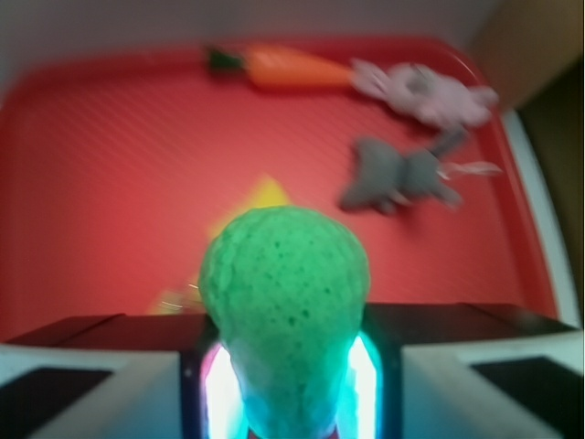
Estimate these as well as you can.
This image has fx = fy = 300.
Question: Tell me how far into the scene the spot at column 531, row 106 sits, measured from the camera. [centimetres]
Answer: It's 25.6 cm away.

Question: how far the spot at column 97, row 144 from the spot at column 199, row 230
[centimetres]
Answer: ~10.8 cm

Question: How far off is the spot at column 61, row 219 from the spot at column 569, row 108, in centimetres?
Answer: Best guess: 41.2 cm.

